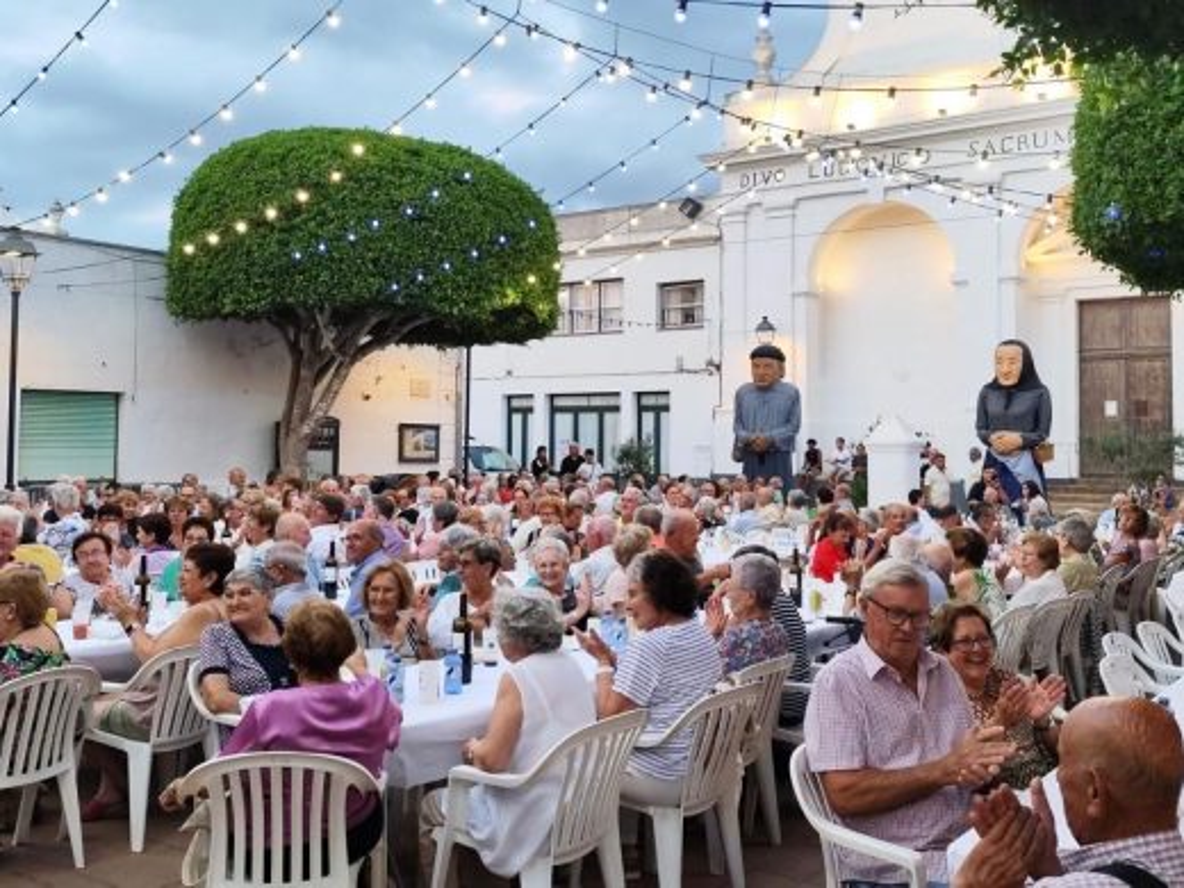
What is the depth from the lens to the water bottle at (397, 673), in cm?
493.4
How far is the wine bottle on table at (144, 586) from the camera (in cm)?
698.8
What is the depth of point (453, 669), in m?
5.070
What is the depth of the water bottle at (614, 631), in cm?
612.7
